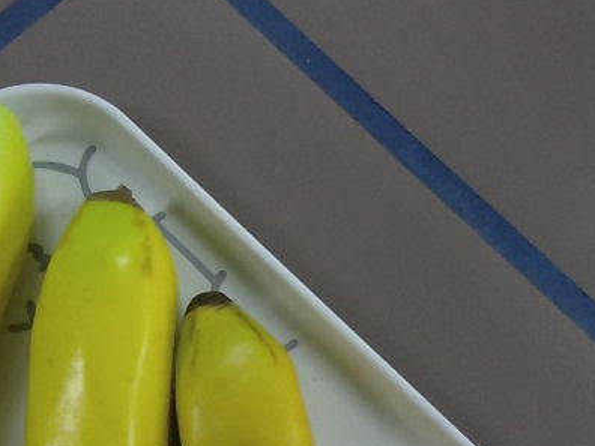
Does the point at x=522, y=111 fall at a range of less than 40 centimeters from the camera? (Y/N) Y
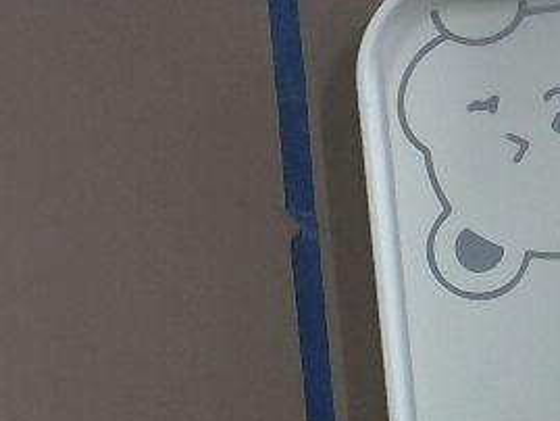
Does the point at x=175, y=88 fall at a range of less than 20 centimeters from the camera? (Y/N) N
